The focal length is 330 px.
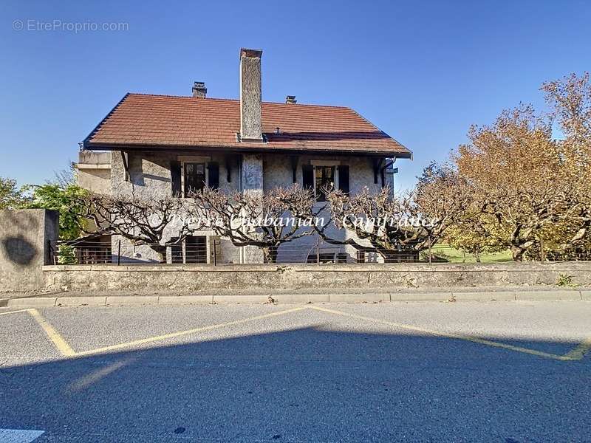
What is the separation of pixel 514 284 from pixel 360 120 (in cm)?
1156

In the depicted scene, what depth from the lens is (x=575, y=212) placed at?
941 cm

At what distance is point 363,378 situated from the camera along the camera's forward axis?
11.5 feet

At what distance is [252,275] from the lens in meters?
8.45

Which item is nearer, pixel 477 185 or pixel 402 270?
pixel 402 270

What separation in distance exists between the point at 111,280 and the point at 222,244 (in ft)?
16.7

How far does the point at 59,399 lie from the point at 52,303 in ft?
17.5

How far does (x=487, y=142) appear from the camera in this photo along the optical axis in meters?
22.8

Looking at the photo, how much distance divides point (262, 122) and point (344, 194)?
7.59 meters

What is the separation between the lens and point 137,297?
764cm

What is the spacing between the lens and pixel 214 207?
9.84 m

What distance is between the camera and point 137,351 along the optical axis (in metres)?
4.36

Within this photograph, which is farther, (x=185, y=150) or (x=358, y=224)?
(x=185, y=150)

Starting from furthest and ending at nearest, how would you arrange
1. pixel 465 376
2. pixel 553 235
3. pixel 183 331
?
pixel 553 235 → pixel 183 331 → pixel 465 376

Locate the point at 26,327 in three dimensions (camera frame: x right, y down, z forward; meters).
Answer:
(-4.49, 1.77, 5.61)

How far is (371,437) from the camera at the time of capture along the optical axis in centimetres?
249

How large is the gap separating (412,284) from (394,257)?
1.63 metres

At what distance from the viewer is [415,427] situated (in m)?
2.61

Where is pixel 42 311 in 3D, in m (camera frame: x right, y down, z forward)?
(-5.13, 1.83, 6.79)

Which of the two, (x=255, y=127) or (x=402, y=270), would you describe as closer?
(x=402, y=270)

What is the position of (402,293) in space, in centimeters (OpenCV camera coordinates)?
(252, 169, 786)

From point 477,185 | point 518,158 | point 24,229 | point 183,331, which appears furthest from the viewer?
point 518,158

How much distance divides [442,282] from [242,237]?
19.2 ft
